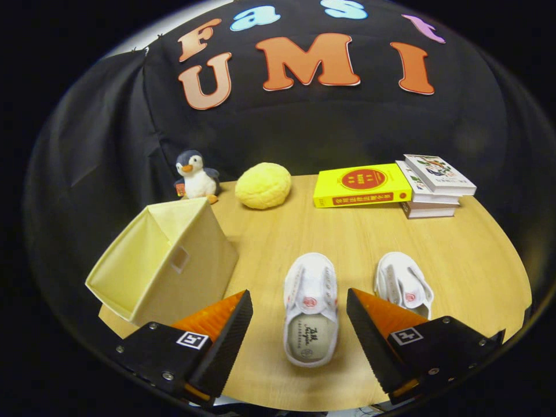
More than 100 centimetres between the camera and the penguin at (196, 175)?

no

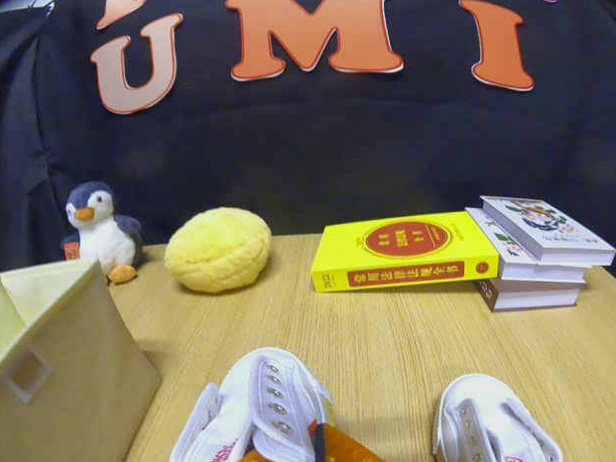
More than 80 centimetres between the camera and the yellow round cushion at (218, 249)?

no

